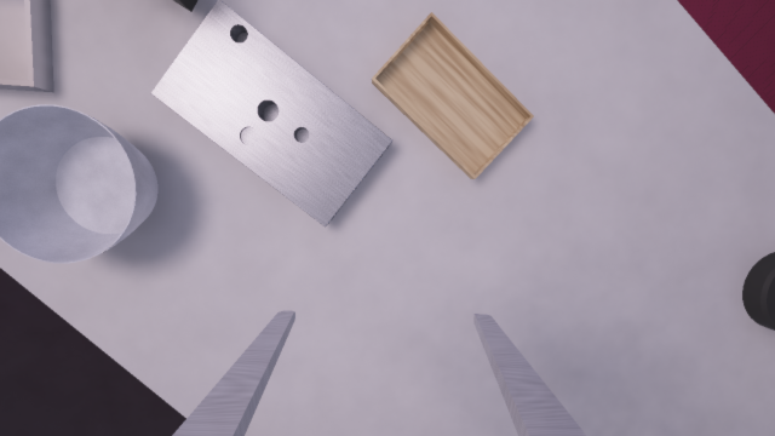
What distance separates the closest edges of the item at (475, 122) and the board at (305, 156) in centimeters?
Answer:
3 centimeters
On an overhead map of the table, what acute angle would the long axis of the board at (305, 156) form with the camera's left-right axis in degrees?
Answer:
38 degrees
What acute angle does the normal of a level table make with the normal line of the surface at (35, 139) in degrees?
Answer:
70 degrees
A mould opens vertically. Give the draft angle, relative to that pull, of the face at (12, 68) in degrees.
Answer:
90 degrees
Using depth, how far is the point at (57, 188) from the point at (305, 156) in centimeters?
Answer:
25 centimeters
